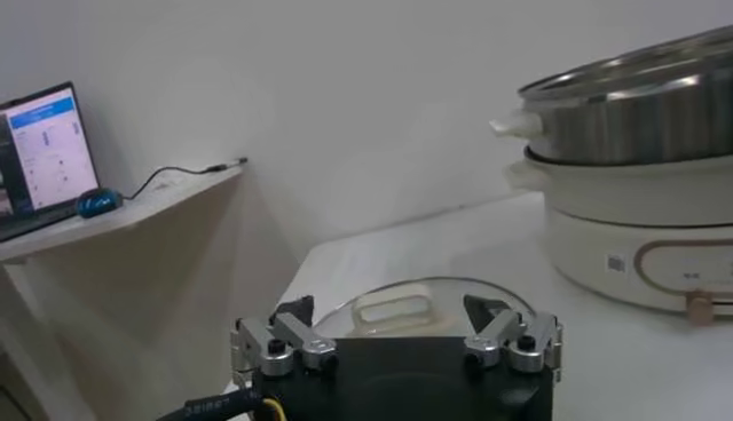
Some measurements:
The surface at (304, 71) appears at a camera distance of 72.7 cm.
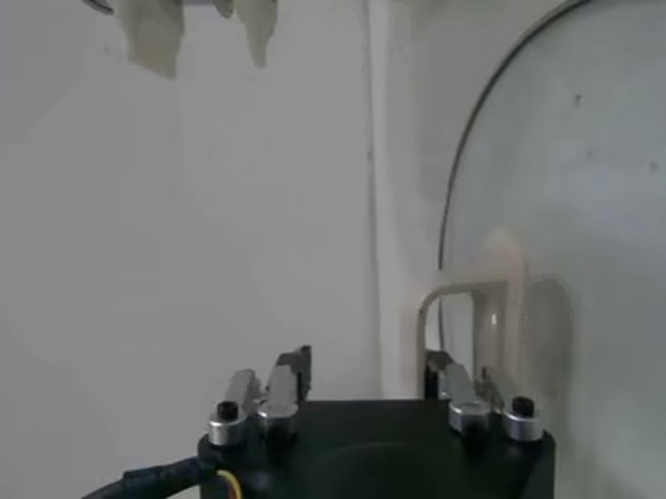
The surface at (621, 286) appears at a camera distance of 15.1 cm.
